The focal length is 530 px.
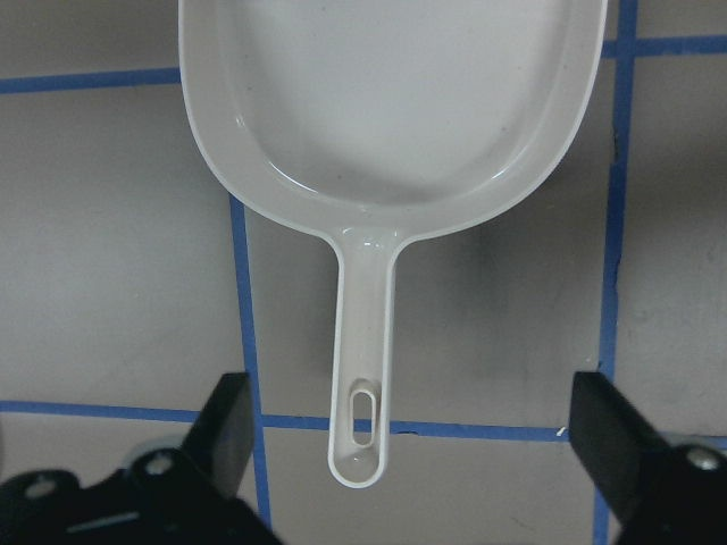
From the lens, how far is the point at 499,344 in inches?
13.59

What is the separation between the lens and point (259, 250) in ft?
1.162

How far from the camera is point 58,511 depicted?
89 millimetres

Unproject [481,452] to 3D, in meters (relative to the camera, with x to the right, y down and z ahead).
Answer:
(0.074, 0.124, 0.361)

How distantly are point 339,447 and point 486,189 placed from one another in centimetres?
17.3

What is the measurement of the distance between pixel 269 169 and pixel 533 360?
0.209m

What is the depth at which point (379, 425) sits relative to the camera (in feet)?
0.911

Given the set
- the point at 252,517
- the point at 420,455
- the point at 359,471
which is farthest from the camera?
the point at 420,455

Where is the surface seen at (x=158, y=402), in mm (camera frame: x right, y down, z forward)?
(-156, 97, 386)

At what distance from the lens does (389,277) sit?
27.7 cm

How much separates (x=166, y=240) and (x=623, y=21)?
1.028 feet

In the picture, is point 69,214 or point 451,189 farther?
point 69,214

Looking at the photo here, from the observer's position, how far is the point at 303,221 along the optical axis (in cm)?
28.8

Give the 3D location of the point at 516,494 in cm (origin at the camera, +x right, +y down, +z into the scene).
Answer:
(9.8, 15.4, 36.4)

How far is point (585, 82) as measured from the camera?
277 mm

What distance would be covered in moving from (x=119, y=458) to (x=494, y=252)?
0.315m

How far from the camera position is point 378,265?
28.2 centimetres

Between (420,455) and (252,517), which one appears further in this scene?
(420,455)

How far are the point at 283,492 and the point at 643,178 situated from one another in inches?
12.63

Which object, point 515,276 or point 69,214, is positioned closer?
point 515,276

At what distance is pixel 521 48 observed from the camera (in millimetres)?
305

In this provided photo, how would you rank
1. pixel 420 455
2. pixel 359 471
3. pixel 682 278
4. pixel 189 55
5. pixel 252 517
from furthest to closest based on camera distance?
pixel 420 455, pixel 682 278, pixel 189 55, pixel 359 471, pixel 252 517

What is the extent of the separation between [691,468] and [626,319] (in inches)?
10.02
